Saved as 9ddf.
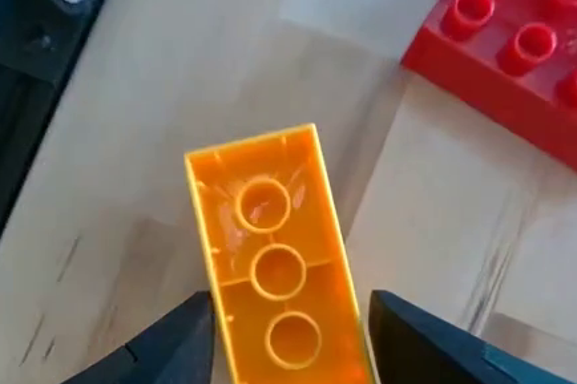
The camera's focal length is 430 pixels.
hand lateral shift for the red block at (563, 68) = right: 6 cm
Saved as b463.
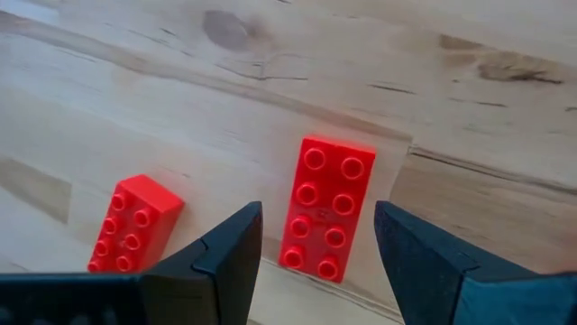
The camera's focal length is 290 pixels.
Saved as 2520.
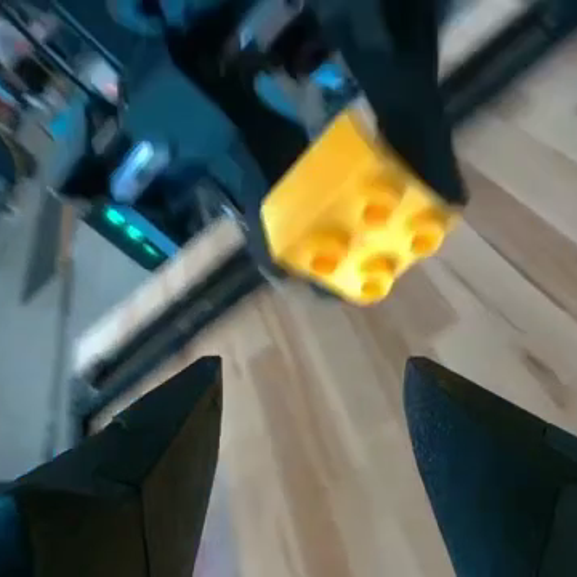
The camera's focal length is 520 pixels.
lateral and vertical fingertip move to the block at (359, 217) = right: 1 cm, up: 3 cm
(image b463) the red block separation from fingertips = 2 cm
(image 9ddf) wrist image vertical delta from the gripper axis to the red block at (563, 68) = up: 6 cm
